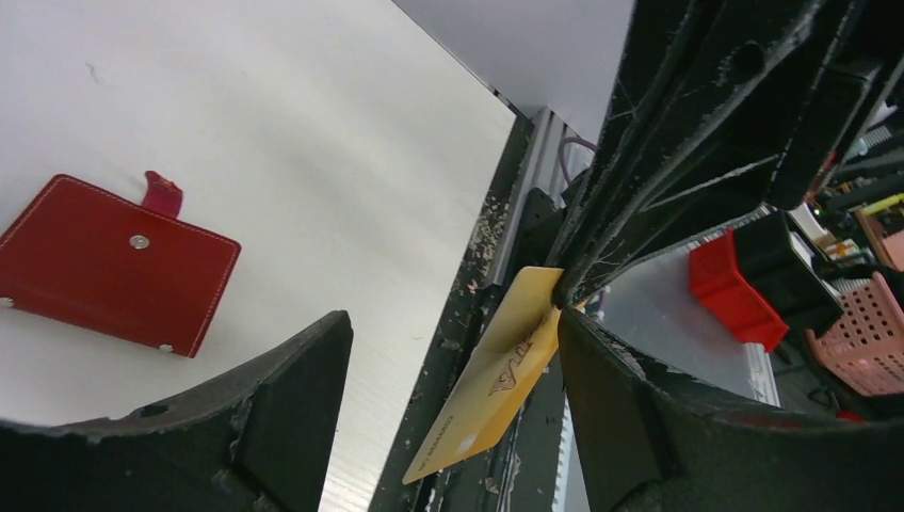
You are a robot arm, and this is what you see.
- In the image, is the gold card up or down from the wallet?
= down
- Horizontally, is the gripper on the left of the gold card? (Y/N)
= Y
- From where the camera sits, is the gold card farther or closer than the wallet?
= closer
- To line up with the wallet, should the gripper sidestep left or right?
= left
